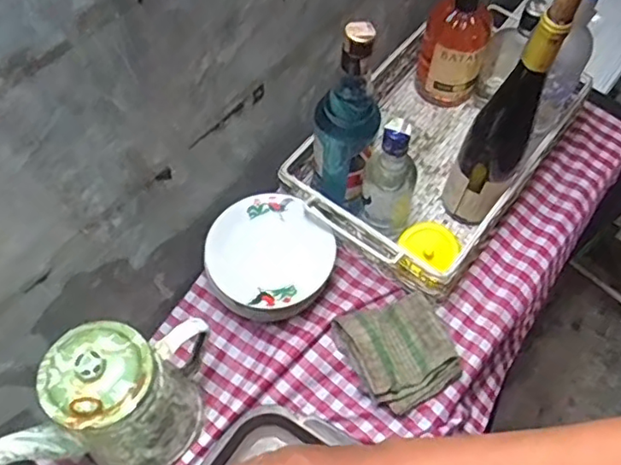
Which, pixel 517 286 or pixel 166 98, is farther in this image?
pixel 517 286

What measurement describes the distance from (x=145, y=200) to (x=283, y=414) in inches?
11.38

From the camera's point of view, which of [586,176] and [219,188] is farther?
[586,176]

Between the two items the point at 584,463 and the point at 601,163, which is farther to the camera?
the point at 601,163

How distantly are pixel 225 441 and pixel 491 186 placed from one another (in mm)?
434

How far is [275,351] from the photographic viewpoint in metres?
0.726

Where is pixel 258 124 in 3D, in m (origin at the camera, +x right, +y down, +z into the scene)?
(-0.060, -0.127, 0.710)

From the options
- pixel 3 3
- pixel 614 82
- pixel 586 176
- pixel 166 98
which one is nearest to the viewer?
pixel 3 3

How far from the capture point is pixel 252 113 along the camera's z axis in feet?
2.263

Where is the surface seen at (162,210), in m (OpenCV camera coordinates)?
(-0.158, -0.024, 0.662)

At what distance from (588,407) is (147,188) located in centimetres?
129.1

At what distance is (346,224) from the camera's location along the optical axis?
736 millimetres

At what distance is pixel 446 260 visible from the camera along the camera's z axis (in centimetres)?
75.2

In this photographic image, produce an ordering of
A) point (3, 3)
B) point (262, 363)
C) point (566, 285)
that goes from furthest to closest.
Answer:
point (566, 285) > point (262, 363) > point (3, 3)

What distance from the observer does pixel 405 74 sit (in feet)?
3.081

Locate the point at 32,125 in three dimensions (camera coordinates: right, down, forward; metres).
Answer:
(-0.203, -0.078, 0.458)

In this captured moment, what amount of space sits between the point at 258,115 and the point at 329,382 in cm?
32.2

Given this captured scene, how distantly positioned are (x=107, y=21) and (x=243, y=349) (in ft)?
1.372

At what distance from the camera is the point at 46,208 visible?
518mm

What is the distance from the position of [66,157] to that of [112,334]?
0.542ft

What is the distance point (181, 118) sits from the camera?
23.40 inches

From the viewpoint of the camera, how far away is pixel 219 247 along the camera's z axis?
2.349 ft

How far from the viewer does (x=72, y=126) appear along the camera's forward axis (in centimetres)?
48.9
